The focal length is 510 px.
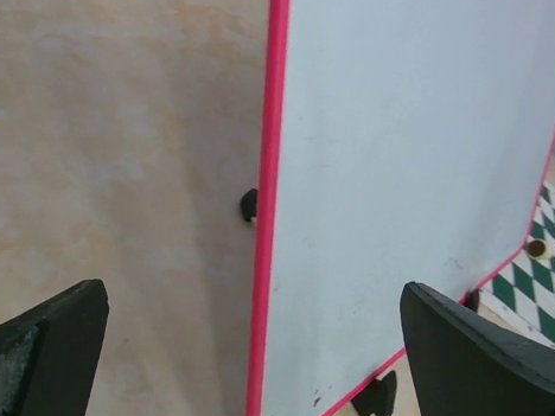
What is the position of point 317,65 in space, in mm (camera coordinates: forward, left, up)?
(192, -14, 52)

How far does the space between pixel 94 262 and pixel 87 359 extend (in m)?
0.15

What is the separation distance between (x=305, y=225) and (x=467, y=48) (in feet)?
0.51

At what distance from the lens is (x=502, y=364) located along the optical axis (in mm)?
86

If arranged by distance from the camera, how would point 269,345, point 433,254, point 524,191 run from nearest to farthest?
point 269,345, point 433,254, point 524,191

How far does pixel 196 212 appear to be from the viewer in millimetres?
332

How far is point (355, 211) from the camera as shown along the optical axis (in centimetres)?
24.5

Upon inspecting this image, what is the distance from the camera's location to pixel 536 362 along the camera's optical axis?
3.41 inches

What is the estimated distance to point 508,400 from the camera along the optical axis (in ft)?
0.28

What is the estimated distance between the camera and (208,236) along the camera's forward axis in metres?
0.33

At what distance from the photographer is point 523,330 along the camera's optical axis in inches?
20.10

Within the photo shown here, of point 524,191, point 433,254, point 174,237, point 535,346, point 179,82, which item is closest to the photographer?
point 535,346

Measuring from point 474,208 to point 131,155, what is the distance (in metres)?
0.24

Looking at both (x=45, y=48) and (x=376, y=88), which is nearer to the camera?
(x=376, y=88)

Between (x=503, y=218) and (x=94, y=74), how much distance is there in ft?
1.14

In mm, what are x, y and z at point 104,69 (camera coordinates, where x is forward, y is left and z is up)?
(348, 118, 95)

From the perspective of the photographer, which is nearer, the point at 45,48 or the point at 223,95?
the point at 45,48

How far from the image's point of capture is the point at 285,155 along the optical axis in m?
0.19

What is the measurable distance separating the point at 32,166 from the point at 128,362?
0.12 metres

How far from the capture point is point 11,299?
0.766 ft

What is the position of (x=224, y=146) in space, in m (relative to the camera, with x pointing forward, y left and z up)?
(0.382, 0.040, 0.045)

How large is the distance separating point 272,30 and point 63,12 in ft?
0.80

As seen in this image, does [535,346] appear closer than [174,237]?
Yes
